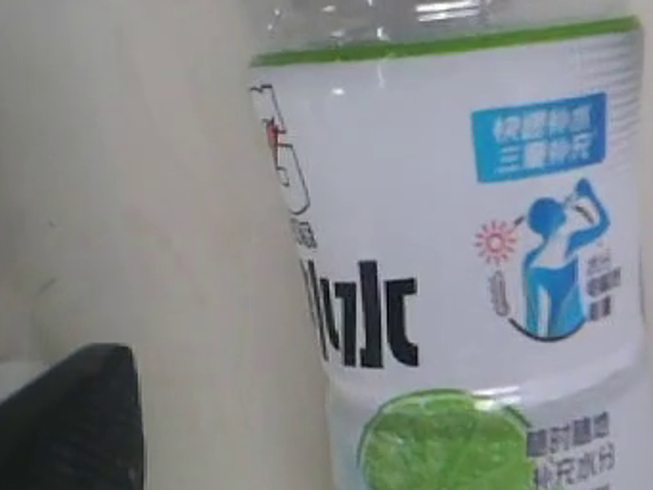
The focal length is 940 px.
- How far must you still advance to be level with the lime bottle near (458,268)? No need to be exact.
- 2 centimetres
